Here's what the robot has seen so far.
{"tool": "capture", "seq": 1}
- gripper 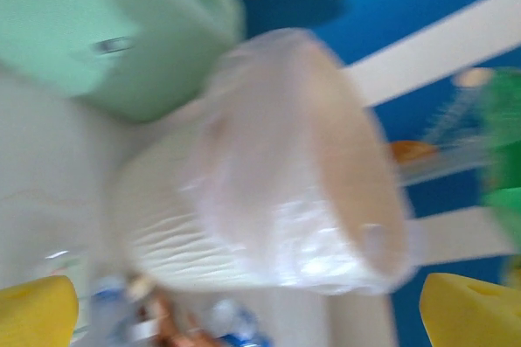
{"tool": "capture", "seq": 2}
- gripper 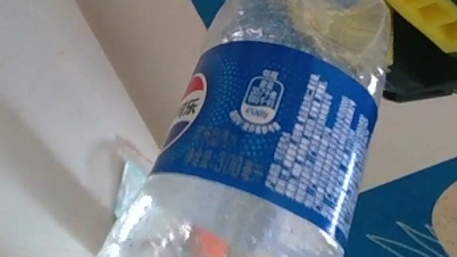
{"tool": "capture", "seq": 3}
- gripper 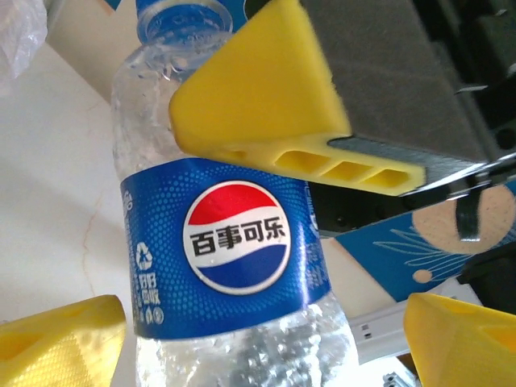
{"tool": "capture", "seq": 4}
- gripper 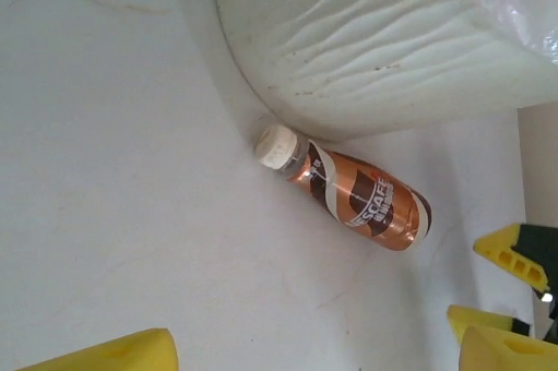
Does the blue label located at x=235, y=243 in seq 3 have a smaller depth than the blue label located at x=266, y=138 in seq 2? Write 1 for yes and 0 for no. 1
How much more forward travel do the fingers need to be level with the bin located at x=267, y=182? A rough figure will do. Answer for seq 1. ~16 cm
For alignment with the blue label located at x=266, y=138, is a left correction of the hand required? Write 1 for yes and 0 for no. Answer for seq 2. 0
